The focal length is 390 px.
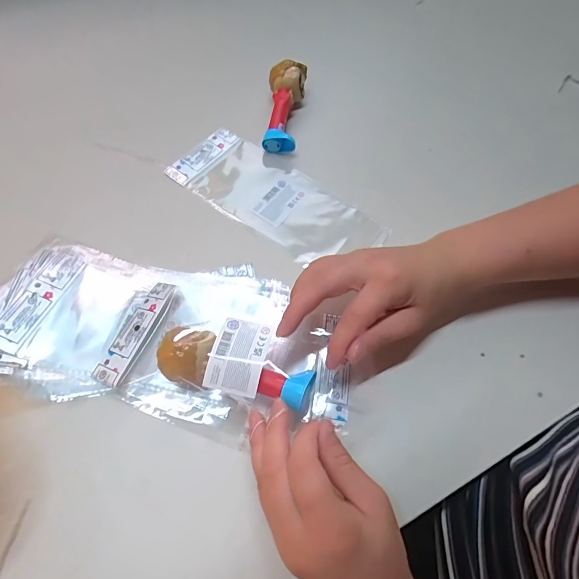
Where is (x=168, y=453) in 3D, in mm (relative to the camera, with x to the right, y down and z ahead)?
(-94, 128, 302)

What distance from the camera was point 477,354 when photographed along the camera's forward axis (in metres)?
0.356

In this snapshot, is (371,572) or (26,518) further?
(26,518)

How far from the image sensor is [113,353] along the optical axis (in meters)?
0.327

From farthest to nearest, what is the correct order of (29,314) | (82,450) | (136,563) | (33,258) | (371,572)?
(33,258) → (29,314) → (82,450) → (136,563) → (371,572)

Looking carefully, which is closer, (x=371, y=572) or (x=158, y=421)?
(x=371, y=572)

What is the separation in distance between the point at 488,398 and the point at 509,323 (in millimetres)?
78

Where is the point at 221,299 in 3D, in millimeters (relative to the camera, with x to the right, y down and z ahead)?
(-63, 10, 360)

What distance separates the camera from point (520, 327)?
14.41 inches

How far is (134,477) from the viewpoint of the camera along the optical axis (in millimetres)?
293

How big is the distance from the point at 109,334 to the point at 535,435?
37.2 cm

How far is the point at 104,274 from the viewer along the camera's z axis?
364 mm

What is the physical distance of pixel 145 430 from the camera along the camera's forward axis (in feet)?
1.003

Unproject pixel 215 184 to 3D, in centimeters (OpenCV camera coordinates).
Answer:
(-8.1, -11.5, 42.4)

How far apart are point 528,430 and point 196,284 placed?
0.315 m

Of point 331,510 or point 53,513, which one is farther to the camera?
point 53,513

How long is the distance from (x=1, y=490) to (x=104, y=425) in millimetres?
80

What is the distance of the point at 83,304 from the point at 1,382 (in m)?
0.085

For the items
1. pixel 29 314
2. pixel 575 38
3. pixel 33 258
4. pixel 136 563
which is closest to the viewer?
pixel 136 563

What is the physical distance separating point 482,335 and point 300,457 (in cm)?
22.1

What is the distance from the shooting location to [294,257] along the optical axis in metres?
0.391

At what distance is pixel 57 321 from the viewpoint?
339 mm

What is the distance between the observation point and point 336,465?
0.249 meters
